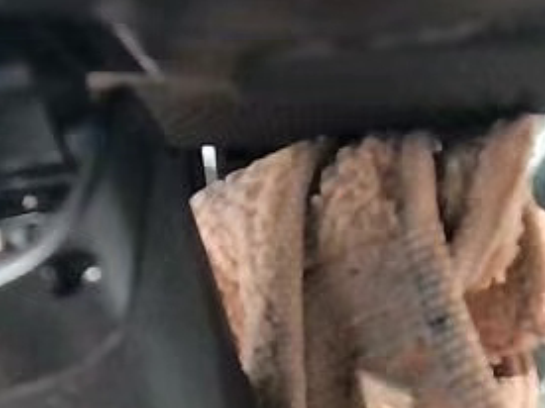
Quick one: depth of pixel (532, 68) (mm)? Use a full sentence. Pixel (532, 68) appears at a camera distance of 66 millimeters.
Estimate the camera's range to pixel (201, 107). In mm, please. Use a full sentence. Along the camera's viewing axis, pixel (201, 107) is 73 millimeters out.
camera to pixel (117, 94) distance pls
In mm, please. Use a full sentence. The distance from the camera to pixel (117, 94) is 65 millimeters.
